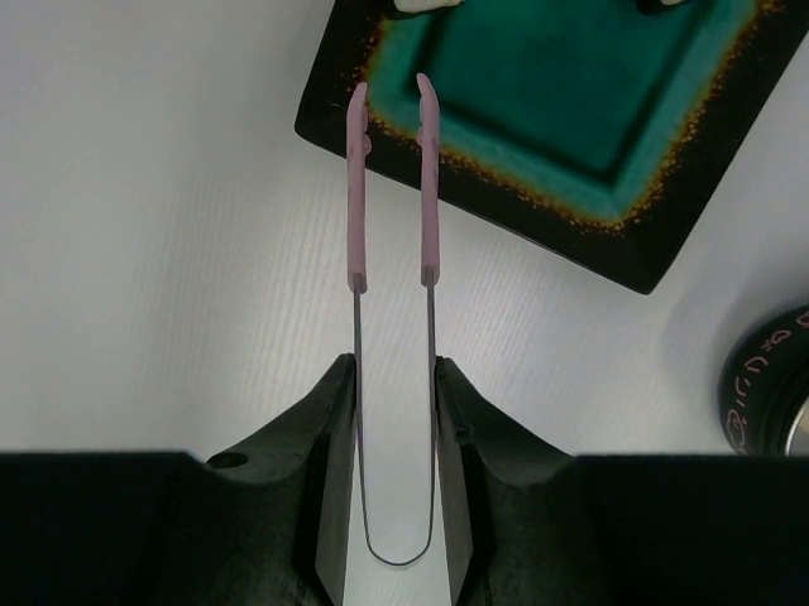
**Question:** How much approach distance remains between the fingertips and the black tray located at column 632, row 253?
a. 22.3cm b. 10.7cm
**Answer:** b.

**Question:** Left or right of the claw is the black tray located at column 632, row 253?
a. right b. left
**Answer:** a.

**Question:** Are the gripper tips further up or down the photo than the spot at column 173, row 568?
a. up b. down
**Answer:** a.

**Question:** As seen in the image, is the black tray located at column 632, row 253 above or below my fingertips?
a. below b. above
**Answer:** b.

